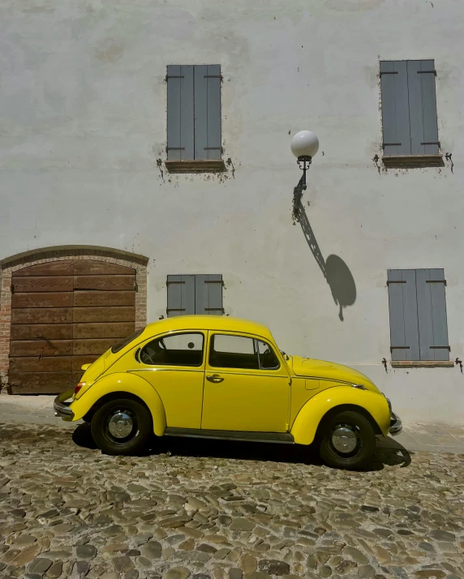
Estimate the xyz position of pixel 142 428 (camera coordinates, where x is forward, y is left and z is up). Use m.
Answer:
(4.66, 1.01, -1.57)

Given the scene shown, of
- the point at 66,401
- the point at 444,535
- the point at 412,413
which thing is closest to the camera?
the point at 444,535

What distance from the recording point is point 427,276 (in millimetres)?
7297

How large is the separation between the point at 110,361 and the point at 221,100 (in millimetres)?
5310

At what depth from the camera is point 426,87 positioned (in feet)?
25.0

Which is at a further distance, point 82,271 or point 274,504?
point 82,271

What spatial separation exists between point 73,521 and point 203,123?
6.57 m

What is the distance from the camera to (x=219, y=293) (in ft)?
24.1

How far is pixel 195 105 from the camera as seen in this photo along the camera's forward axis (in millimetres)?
7641

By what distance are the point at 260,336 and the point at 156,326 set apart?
1301mm

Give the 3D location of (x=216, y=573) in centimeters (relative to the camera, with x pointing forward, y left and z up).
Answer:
(277, 10, -191)

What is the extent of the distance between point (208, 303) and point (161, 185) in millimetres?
2331

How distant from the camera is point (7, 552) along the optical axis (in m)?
2.88

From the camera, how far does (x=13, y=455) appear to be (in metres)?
4.68

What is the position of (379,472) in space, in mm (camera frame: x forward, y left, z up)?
(4641, -1656, -2057)

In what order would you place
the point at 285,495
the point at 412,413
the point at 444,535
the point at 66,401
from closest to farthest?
the point at 444,535 < the point at 285,495 < the point at 66,401 < the point at 412,413

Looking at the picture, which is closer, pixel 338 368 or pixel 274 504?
pixel 274 504

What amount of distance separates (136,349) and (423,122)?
6525 mm

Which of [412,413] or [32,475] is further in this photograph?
[412,413]

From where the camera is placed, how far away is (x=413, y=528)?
11.3 ft

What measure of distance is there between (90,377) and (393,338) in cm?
508

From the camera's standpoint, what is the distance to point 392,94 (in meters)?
7.58

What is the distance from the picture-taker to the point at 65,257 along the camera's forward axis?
7.63 m
